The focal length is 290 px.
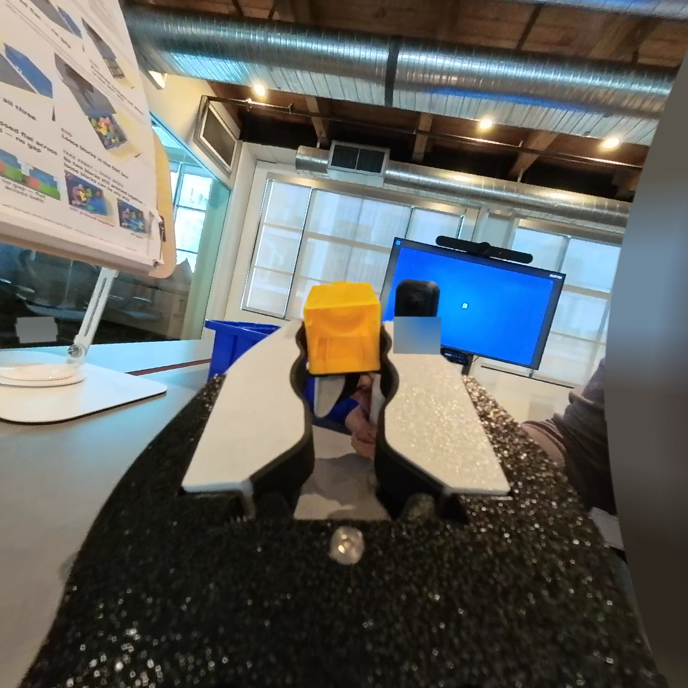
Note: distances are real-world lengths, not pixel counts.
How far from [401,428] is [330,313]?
0.195ft

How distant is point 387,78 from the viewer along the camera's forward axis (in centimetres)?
211.5

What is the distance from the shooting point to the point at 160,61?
245.8cm

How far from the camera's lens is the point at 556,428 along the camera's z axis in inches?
15.95

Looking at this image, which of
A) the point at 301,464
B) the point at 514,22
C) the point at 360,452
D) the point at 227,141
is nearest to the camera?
the point at 301,464

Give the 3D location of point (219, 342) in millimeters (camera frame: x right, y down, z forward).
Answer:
(-198, -3, 459)

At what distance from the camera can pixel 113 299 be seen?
3157 millimetres

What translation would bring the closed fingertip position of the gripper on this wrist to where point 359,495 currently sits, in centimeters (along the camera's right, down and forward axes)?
(1.4, 14.4, 11.3)

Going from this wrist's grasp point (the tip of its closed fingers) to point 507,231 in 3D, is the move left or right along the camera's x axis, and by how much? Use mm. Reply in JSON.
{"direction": "right", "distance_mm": 2231}

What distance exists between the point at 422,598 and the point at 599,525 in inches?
20.40

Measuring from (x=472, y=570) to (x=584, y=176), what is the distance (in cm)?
489.3

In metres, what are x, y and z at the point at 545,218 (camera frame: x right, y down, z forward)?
(2.452, -1.525, 3.505)

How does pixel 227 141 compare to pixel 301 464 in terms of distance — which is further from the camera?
pixel 227 141

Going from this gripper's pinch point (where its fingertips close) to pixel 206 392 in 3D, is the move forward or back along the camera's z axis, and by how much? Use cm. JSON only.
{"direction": "back", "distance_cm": 5.8}

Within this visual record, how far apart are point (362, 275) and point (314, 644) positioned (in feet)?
14.678

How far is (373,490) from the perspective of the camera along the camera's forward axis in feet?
0.894

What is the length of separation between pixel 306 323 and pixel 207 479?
0.070 m

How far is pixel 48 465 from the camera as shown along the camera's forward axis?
202mm

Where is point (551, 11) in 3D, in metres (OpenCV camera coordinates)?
(1.488, -2.386, 2.072)

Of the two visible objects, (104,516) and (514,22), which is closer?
(104,516)

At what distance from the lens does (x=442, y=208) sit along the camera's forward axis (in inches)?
161.84

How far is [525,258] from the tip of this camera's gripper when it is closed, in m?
3.136

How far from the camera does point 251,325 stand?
1.970ft

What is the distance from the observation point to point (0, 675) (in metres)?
0.099

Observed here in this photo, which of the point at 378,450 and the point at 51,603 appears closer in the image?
the point at 378,450

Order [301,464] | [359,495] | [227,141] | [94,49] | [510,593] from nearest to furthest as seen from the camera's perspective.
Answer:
[510,593], [301,464], [359,495], [94,49], [227,141]

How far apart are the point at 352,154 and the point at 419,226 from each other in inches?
55.71
